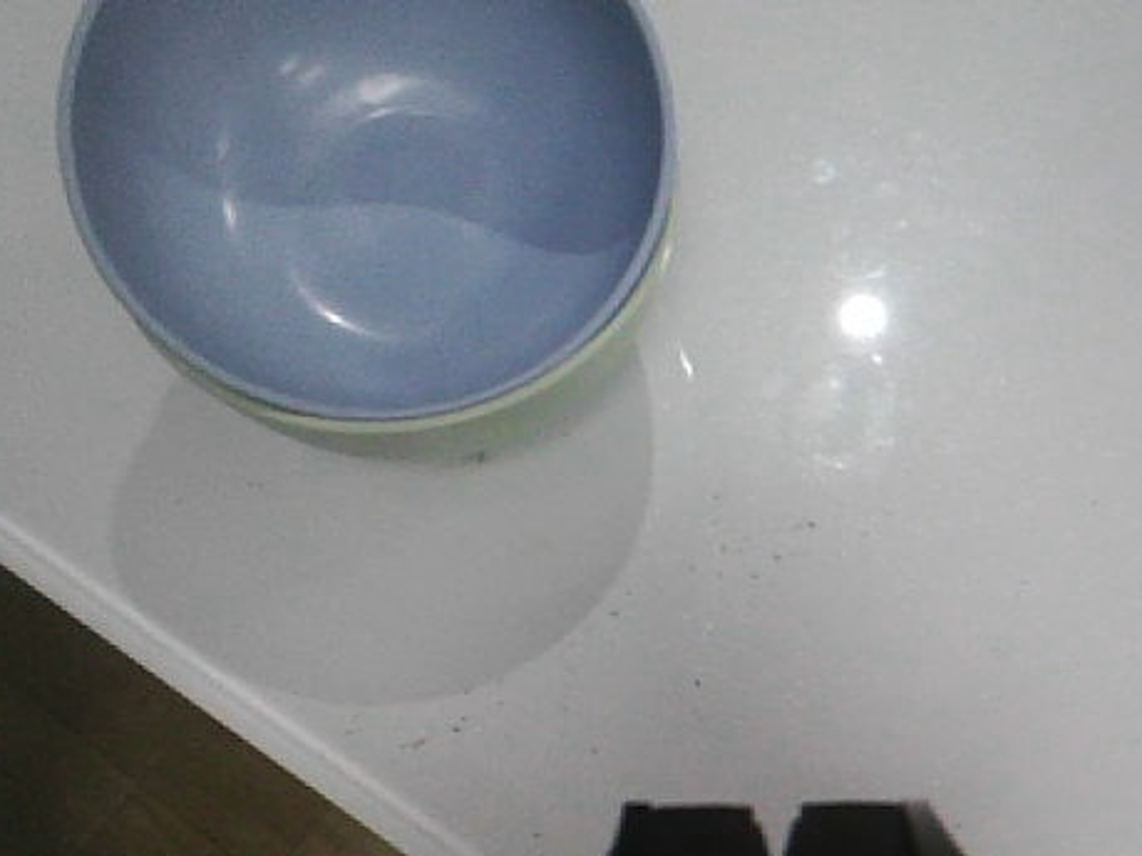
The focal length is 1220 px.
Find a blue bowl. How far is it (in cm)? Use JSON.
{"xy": [373, 212], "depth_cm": 34.0}
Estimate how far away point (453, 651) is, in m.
0.313
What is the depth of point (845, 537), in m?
0.327
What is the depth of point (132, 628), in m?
0.313
